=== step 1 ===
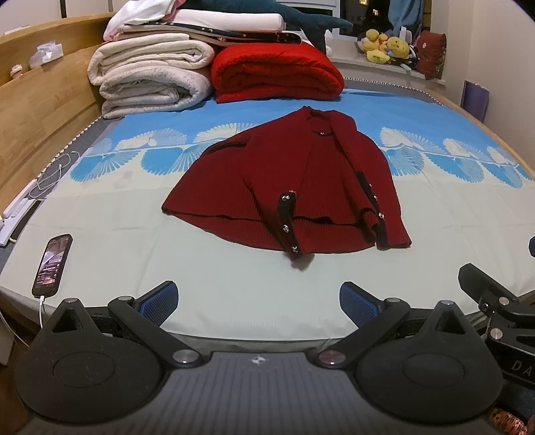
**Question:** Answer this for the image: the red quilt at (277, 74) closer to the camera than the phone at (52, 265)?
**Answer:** no

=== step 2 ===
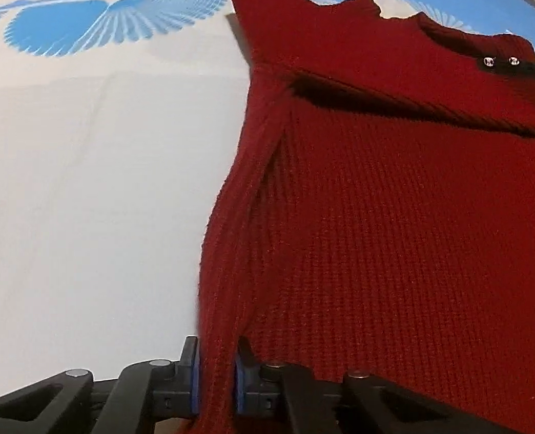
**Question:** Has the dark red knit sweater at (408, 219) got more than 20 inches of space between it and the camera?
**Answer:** no

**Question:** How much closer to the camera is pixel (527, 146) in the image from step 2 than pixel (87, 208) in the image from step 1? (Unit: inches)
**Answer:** 8.9 inches

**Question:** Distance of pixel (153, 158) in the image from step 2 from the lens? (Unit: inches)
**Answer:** ~9.2 inches

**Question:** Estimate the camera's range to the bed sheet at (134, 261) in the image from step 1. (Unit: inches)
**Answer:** ~15.5 inches

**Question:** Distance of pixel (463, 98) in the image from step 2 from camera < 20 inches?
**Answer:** yes

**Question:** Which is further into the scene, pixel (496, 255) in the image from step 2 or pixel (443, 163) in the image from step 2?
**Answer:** pixel (443, 163) in the image from step 2

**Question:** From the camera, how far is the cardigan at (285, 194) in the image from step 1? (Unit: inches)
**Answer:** ~15.7 inches

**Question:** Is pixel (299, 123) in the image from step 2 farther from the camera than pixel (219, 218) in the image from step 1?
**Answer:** no

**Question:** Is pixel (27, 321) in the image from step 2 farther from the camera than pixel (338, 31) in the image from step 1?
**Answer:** no

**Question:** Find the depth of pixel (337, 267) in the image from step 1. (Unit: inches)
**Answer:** ~14.9 inches

